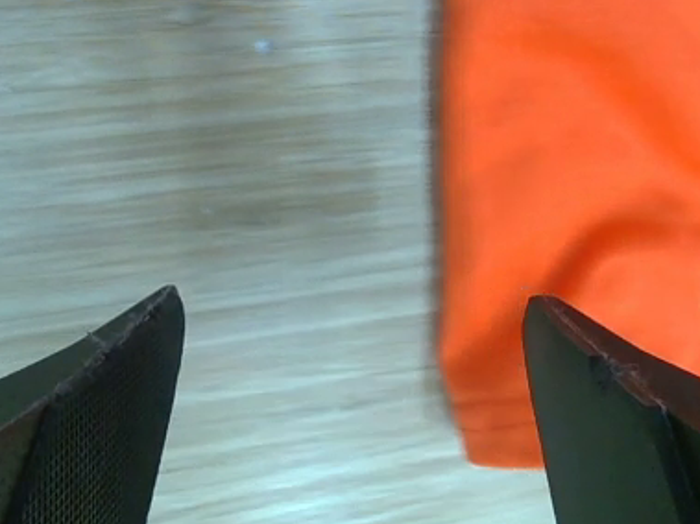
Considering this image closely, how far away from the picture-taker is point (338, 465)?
0.224m

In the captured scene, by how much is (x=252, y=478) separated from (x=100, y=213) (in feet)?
0.300

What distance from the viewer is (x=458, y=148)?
7.45 inches

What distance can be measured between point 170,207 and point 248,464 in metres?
0.082

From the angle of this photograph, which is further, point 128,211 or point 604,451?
point 128,211

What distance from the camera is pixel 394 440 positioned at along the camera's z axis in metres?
0.224

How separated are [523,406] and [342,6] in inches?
5.01

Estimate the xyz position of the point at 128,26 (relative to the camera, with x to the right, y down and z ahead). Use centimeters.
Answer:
(-5.1, -5.5, 16.6)

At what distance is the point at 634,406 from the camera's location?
9.0cm

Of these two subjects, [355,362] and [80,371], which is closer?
[80,371]

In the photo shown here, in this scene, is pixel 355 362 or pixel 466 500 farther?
pixel 466 500

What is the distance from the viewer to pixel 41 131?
171 millimetres

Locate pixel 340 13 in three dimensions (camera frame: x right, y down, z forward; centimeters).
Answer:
(-0.2, -6.1, 17.4)

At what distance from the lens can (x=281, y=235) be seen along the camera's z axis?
0.193 m

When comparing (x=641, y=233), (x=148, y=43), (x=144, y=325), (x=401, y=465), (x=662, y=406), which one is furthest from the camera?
(x=401, y=465)

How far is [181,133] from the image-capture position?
0.178 m

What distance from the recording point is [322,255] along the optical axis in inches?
7.75

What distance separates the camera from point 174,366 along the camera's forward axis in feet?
0.477

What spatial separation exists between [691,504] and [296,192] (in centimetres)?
13.1

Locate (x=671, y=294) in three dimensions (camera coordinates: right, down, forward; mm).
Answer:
(96, 10, 214)

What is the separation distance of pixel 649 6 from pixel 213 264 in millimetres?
134

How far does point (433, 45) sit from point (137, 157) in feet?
0.259

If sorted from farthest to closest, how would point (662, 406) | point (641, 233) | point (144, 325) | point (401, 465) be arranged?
1. point (401, 465)
2. point (641, 233)
3. point (144, 325)
4. point (662, 406)
